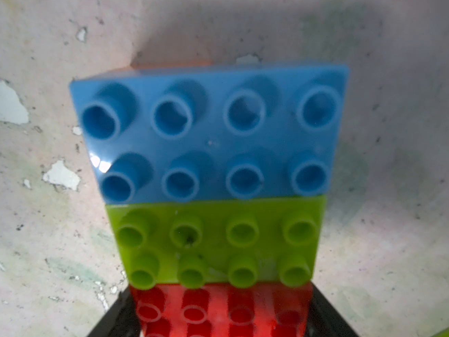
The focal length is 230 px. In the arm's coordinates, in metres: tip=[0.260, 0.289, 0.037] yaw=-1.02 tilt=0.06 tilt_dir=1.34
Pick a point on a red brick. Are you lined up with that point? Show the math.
Red brick: at (223, 320)
Where the gripper would land: (215, 291)
Offset right in the picture ≈ 0.003 m
Offset up in the picture ≈ 0.004 m
Picture right, in the arm's axes = (cos(yaw), sin(yaw)) = (cos(-1.02), sin(-1.02)) = (0.523, -0.852)
Picture up, in the arm's axes = (-sin(yaw), cos(yaw)) = (0.852, 0.523)
Move = offset right × picture right + offset up × picture up = 0.003 × (0.523, -0.852) + 0.004 × (0.852, 0.523) = (0.005, 0.000) m
Target = tip + move = (0.260, 0.289) + (0.005, 0.000) = (0.265, 0.289) m
Distance to move = √(0.005² + 0.000²) = 0.005 m
Lined up (within 0.02 m)? 0.005 < 0.02, so yes
